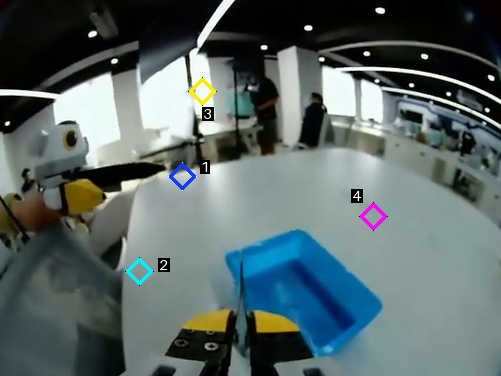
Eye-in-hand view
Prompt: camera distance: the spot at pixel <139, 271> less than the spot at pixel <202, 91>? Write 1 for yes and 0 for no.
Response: 1

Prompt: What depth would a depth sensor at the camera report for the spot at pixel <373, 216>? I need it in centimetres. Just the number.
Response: 39.5

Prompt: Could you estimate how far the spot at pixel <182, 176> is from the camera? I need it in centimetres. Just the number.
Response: 70.8

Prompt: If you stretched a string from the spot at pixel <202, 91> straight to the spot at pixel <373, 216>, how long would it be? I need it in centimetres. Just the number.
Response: 396.1

